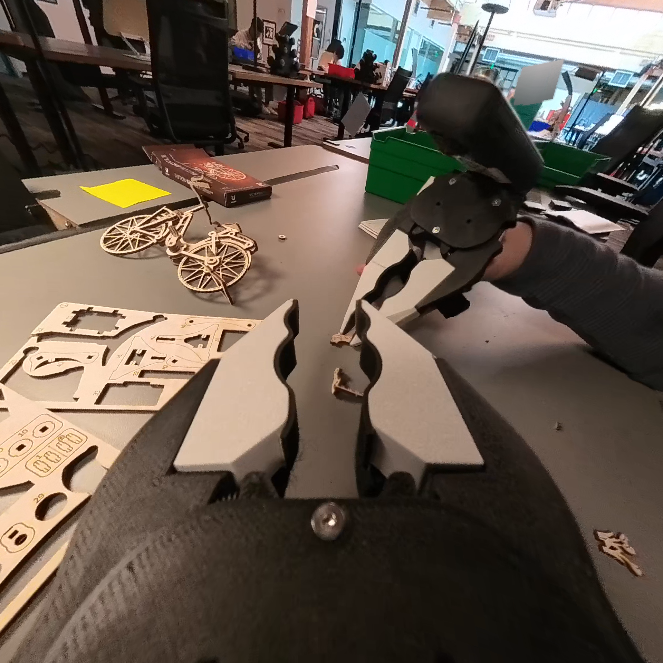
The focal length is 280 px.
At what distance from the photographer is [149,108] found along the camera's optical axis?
1.650m

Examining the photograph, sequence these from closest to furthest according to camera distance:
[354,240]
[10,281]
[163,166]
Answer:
[10,281], [354,240], [163,166]

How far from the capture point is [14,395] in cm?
16.5

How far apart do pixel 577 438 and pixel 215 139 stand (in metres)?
2.418

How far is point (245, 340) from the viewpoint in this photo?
103 mm

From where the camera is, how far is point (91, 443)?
0.504 ft

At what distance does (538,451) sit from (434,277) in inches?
5.85

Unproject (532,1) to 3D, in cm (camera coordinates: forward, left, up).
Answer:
(441.4, -318.7, 523.6)

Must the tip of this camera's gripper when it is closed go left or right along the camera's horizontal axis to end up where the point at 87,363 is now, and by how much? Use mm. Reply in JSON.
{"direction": "left", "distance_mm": 168}

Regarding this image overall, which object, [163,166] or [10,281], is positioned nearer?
[10,281]

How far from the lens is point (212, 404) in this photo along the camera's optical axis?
0.254ft

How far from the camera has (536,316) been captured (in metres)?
0.338

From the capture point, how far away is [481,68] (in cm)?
489.6

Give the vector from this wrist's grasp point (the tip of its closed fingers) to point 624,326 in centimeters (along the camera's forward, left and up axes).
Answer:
(10.4, -27.0, -1.1)

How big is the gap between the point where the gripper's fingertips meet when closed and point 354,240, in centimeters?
28.4

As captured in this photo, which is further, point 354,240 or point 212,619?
point 354,240

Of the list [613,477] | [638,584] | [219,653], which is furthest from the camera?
[613,477]

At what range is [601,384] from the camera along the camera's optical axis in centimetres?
26.7

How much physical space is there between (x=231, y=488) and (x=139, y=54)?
2822mm

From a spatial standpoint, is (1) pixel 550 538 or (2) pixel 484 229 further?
(2) pixel 484 229

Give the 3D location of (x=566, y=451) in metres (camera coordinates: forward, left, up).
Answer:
(0.207, -0.175, -0.089)

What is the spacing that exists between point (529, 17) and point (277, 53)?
4794mm

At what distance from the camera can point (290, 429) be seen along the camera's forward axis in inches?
2.83

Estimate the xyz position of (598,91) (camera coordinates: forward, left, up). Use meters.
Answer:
(4.282, -4.111, 3.692)

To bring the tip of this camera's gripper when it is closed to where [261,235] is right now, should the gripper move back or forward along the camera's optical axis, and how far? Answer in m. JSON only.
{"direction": "forward", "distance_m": 0.218}

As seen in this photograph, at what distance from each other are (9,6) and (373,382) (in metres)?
4.757

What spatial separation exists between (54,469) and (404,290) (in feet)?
0.781
